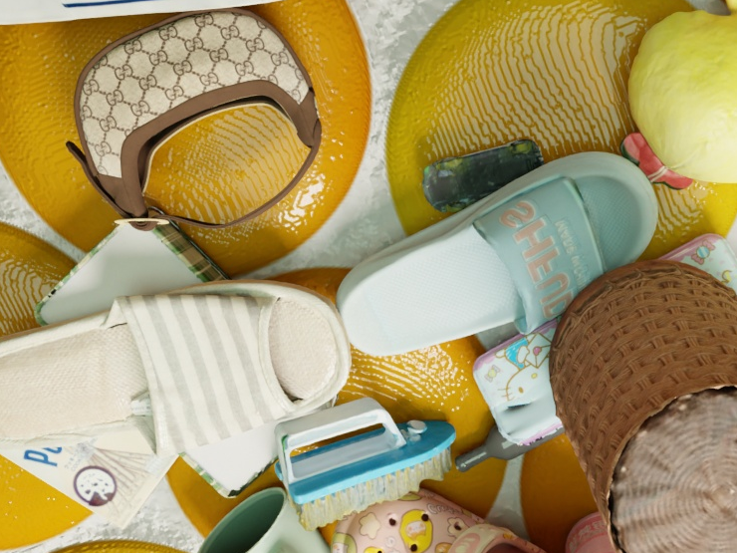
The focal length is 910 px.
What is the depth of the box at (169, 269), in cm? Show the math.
Edges: (71, 268), (272, 460)
Physical size parallel to the image plane ≈ 20.6 cm
Apparent size = √((272 - 71)² + (460 - 268)²) = 278 px
Depth = focal length × physical size / apparent size = 910 × 20.6 / 278 = 67.4 cm
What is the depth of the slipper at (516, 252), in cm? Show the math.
Edges: (352, 346), (652, 185)
Physical size parallel to the image plane ≈ 24.1 cm
Apparent size = √((652 - 352)² + (346 - 185)²) = 340 px
Depth = focal length × physical size / apparent size = 910 × 24.1 / 340 = 64.5 cm
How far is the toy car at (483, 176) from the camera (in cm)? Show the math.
Edges: (425, 198), (536, 143)
Physical size parallel to the image plane ≈ 8.9 cm
Apparent size = √((536 - 425)² + (198 - 143)²) = 124 px
Depth = focal length × physical size / apparent size = 910 × 8.9 / 124 = 65.3 cm
